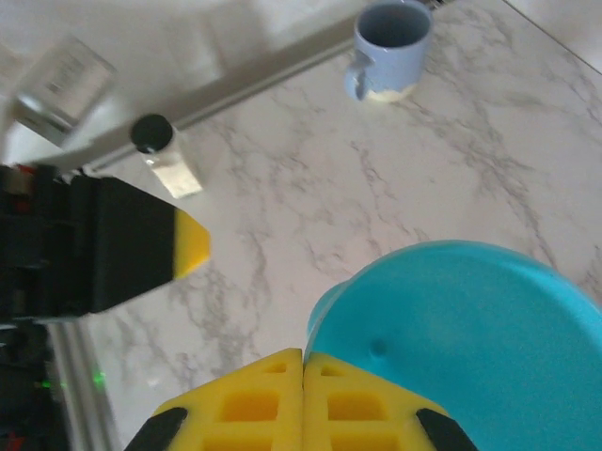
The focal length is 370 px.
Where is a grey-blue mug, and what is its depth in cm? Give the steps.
Position in the image: (393, 28)
Endpoints: (355, 44), (424, 57)
Size in the image = √((424 - 355)² + (57 - 44)²) = 70 px
Real size ≈ 8.2 cm
Depth = focal length × real size / size in the image = 370 × 8.2 / 70 = 43.3 cm
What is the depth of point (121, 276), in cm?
16.3
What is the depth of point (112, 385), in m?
0.378
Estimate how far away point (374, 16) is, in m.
0.442
